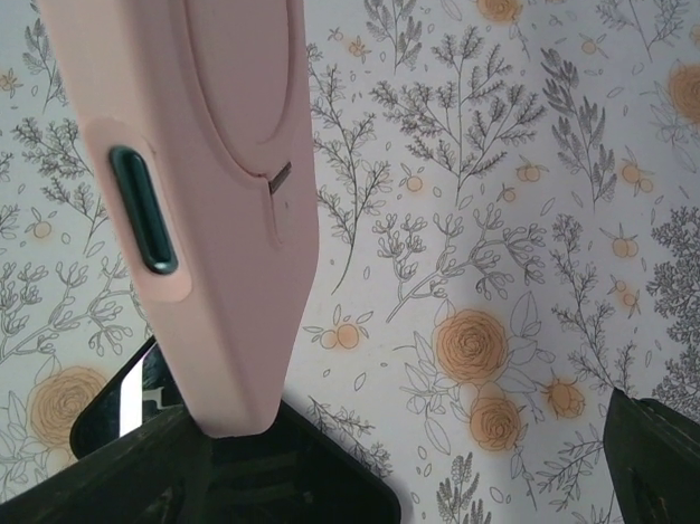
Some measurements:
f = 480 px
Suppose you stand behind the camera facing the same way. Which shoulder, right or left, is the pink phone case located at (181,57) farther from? right
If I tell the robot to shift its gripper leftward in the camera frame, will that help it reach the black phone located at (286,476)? yes
